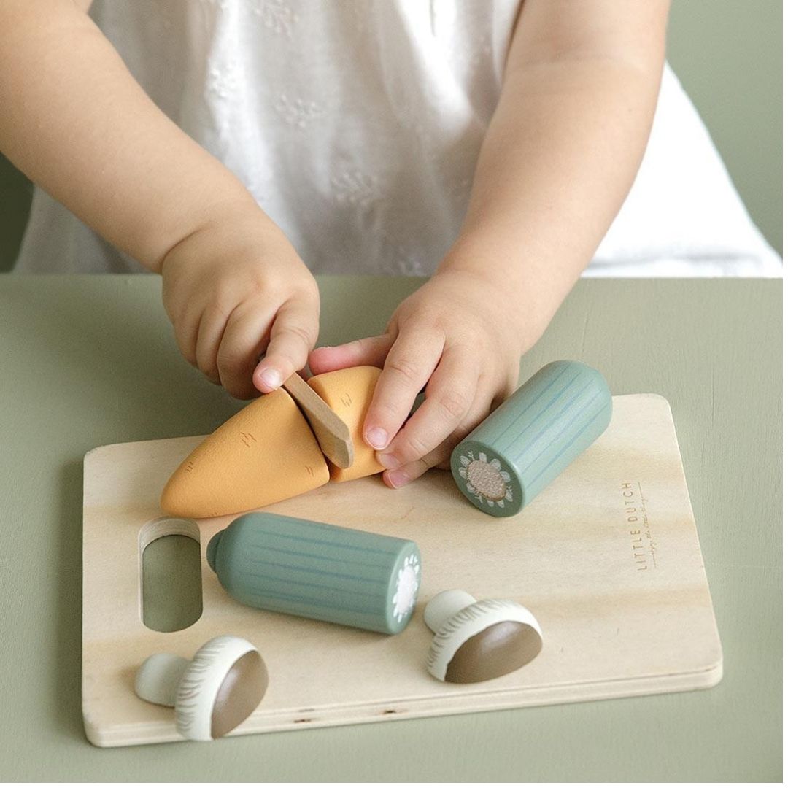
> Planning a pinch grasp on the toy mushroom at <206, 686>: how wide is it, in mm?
~41 mm
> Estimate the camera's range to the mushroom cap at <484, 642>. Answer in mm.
~530 mm
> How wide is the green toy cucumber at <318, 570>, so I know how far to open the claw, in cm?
~3.1 cm
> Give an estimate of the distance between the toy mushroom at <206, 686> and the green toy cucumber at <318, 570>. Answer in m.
~0.054 m
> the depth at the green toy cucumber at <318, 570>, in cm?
~54.6 cm
